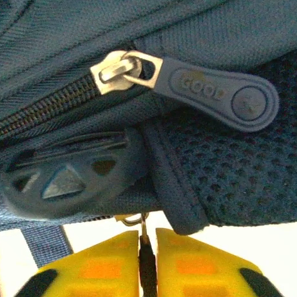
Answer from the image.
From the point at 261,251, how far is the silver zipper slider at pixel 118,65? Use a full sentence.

A string stretched from the point at 261,251 to the silver zipper slider at pixel 118,65 would measure 0.125 m.

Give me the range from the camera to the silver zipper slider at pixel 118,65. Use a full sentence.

Relative to the camera, the silver zipper slider at pixel 118,65 sits at a depth of 0.075 m.

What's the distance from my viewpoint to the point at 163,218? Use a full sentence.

The picture puts the point at 163,218 at a depth of 0.140 m.

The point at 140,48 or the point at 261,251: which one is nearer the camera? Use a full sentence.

Comparing the point at 140,48 with the point at 261,251, the nearer to the camera is the point at 140,48.

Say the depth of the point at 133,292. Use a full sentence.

The estimated depth of the point at 133,292 from the camera is 0.056 m.

